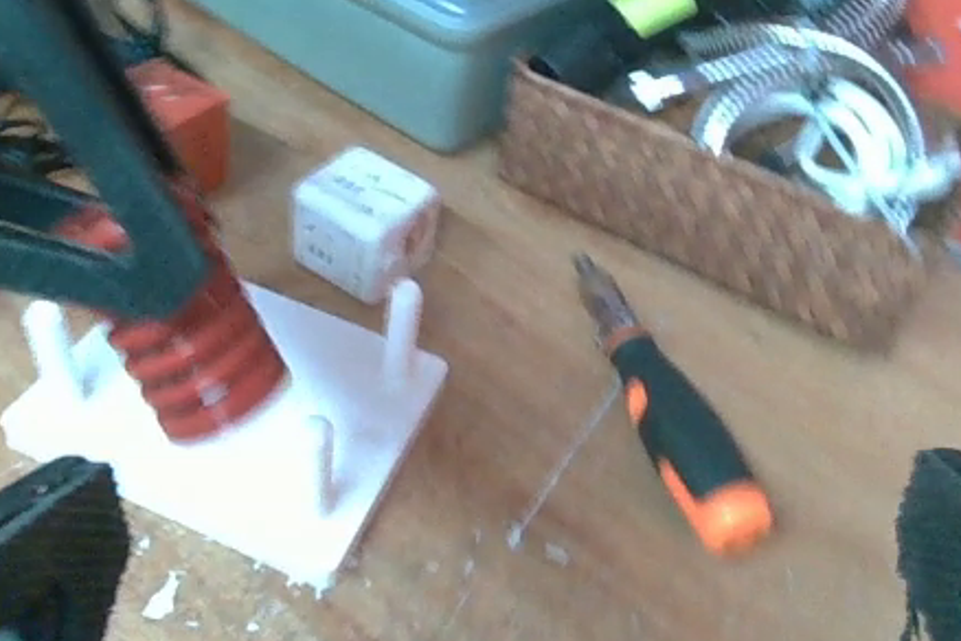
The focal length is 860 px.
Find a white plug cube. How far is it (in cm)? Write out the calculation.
Pixel: (363, 214)
Opposite edges: (329, 279), (396, 165)
Size in pixels = sqrt((396 - 329)^2 + (279 - 165)^2) = 132 px
Actual size ≈ 7.0 cm
Depth = focal length * actual size / size in pixels = 860 * 7.0 / 132 = 45.6 cm
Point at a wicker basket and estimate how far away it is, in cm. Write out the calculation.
Pixel: (626, 172)
Opposite edges: (501, 138), (922, 283)
Size in pixels = sqrt((922 - 501)^2 + (283 - 138)^2) = 445 px
Actual size ≈ 25.4 cm
Depth = focal length * actual size / size in pixels = 860 * 25.4 / 445 = 49.1 cm
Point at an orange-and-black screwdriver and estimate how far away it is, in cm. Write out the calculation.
Pixel: (703, 468)
Opposite edges: (633, 418), (692, 385)
Size in pixels = sqrt((692 - 633)^2 + (418 - 385)^2) = 68 px
Actual size ≈ 3.2 cm
Depth = focal length * actual size / size in pixels = 860 * 3.2 / 68 = 40.5 cm
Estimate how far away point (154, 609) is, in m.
0.323
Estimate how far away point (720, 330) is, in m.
0.489
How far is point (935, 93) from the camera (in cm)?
57.3
